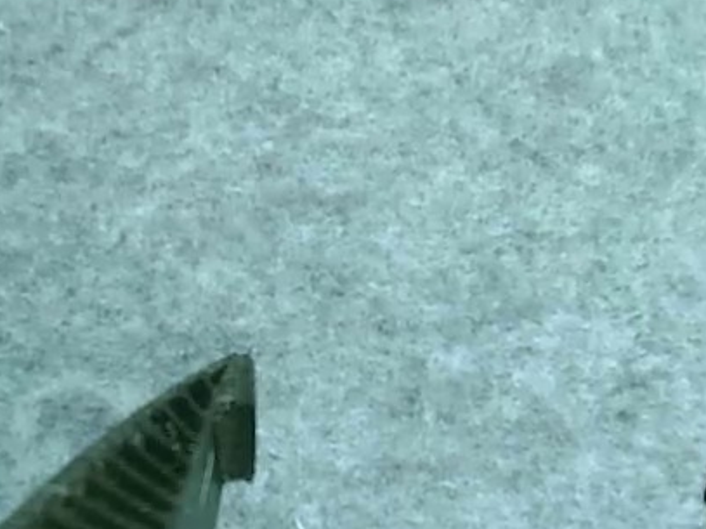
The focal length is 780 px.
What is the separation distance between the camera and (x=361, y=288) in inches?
6.03

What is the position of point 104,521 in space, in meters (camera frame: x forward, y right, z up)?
(0.094, -0.030, -0.031)

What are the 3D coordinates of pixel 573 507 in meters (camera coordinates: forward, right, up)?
(0.154, 0.041, -0.046)

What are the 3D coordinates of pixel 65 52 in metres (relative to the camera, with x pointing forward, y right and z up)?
(0.150, -0.057, 0.042)

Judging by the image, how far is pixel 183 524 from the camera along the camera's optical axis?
0.098m

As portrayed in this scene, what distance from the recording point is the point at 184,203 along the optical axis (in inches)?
5.91

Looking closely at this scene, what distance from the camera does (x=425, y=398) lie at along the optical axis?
0.152m

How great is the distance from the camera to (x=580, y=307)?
6.27 inches

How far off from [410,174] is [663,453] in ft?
0.239

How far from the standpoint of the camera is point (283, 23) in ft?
0.518

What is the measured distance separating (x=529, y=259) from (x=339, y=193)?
0.040 m

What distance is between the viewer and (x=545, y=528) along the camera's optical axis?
0.500ft

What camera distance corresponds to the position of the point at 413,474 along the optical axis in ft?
0.492

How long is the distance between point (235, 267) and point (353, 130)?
3.7 cm

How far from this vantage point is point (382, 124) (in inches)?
6.23

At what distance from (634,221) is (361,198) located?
0.185ft

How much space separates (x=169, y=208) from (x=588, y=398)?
9.0 cm

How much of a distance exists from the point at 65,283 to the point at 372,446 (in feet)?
0.214
